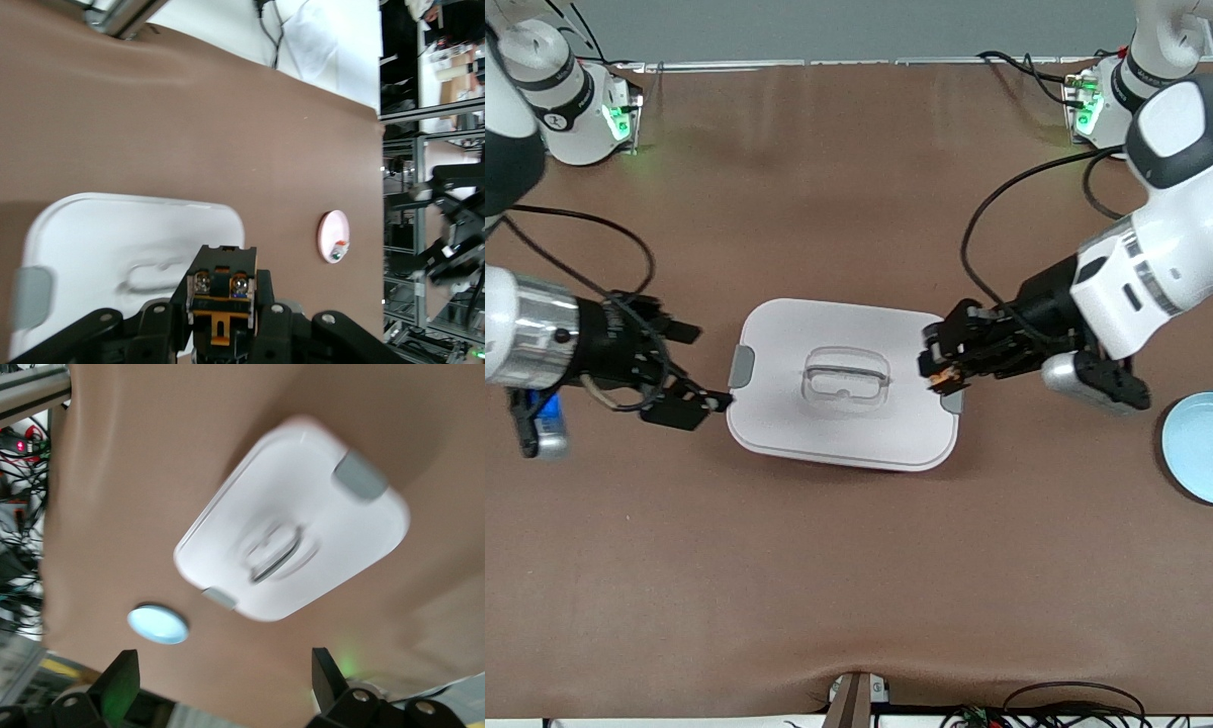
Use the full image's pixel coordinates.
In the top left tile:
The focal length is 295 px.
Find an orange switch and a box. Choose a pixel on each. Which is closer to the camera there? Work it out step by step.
Orange switch: at (220, 302), depth ≈ 12.3 cm
Box: at (114, 251), depth ≈ 37.5 cm
Depths: 12.3 < 37.5
Answer: orange switch
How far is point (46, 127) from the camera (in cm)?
45.7
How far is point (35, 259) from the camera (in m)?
0.319
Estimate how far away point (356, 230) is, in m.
1.152
